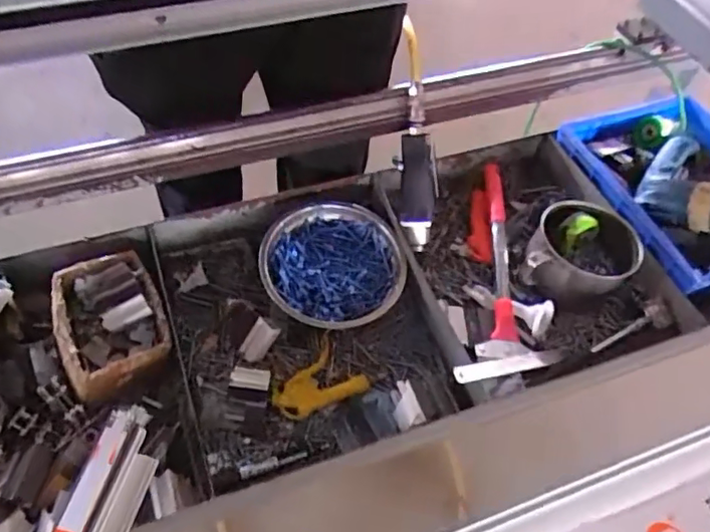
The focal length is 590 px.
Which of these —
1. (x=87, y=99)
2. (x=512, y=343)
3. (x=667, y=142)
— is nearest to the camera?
(x=512, y=343)

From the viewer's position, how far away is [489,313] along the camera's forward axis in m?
0.845

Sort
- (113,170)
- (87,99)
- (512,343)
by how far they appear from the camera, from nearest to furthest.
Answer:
(113,170) < (512,343) < (87,99)

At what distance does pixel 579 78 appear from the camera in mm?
949

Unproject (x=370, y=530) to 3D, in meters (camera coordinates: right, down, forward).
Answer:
(0.029, 0.523, 1.160)

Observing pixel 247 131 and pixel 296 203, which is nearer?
pixel 247 131

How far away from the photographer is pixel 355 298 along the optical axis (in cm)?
83.2

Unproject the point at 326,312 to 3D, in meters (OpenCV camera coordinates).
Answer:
(-0.039, 0.065, 0.811)

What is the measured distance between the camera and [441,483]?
3.962 feet

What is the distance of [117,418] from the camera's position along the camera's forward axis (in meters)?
0.596

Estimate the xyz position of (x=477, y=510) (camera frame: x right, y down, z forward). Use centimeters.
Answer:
(24.3, 48.7, 117.8)

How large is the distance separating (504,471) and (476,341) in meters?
0.514

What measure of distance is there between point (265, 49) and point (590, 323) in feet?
2.059

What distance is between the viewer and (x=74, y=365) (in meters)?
0.695

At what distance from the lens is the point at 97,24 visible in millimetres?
590

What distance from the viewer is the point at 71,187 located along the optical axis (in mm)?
714

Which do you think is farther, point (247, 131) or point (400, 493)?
point (400, 493)

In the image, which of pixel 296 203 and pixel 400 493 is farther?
pixel 400 493

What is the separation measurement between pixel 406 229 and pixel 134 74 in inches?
17.32

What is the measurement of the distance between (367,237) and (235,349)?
25.8 centimetres

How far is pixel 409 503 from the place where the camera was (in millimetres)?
1188

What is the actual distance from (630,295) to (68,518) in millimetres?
784

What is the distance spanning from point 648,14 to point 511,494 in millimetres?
886
